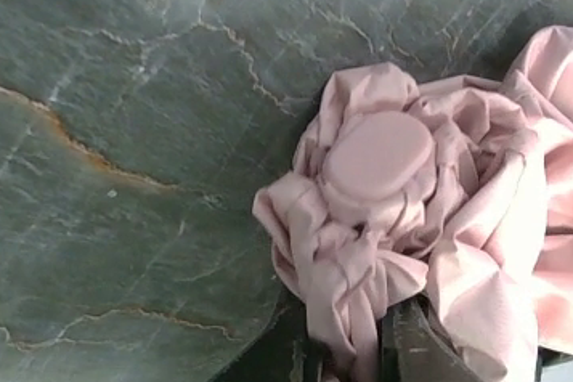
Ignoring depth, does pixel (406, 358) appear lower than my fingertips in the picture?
Yes

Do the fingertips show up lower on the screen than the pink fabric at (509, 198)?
Yes

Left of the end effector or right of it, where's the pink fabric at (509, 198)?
Right

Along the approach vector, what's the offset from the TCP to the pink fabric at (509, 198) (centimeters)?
0.6 centimeters

